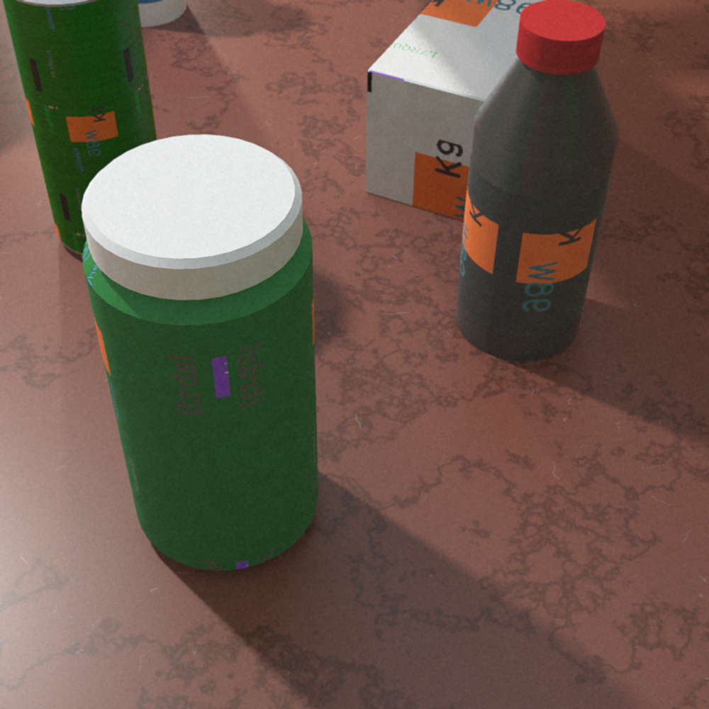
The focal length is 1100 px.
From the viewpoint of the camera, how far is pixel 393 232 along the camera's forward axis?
1.742 ft

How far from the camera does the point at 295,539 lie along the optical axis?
393 mm

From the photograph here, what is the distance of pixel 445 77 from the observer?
50.0 centimetres

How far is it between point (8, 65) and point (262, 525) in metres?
0.388

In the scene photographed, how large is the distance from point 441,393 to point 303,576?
0.105 meters

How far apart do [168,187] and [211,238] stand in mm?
27

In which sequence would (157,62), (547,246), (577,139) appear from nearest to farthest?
(577,139) < (547,246) < (157,62)

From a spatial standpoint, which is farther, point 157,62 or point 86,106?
point 157,62

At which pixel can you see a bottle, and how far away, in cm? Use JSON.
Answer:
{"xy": [537, 188], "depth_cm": 40.6}

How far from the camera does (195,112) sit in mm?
604

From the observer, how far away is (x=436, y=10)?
545 millimetres

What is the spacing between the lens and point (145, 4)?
0.662 meters

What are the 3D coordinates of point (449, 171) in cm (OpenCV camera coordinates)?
(4.5, -8.7, 52.1)

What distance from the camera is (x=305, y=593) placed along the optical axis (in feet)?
1.266

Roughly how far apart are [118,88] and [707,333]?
0.899 ft

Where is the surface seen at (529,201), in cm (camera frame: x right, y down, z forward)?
(6.6, -5.7, 41.0)

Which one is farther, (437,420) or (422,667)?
(437,420)

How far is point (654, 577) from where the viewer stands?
39.2 cm
